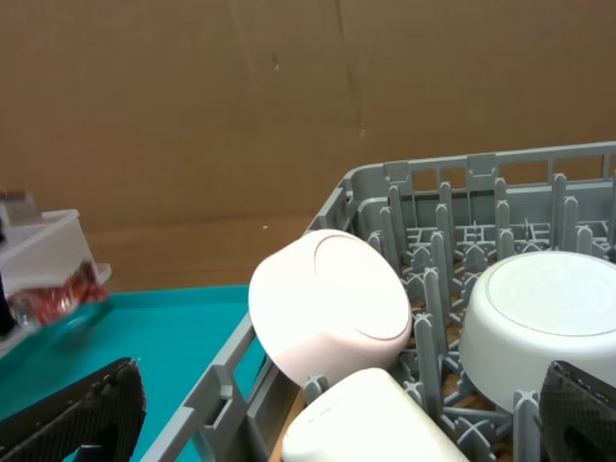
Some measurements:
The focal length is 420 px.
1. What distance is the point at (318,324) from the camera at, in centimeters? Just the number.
22.9
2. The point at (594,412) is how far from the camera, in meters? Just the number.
0.072
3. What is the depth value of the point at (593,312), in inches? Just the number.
8.1
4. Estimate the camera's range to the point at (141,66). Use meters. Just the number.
0.650
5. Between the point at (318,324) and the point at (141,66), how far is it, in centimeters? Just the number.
57.8
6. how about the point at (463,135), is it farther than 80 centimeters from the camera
no
